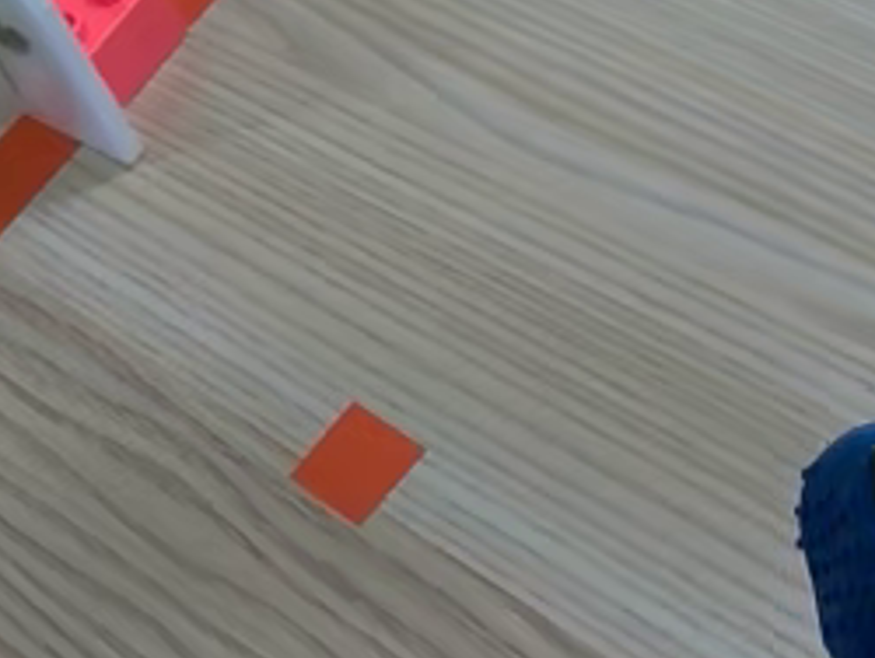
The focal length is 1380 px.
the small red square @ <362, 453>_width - 0.018m.
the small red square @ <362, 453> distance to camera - 0.274m.
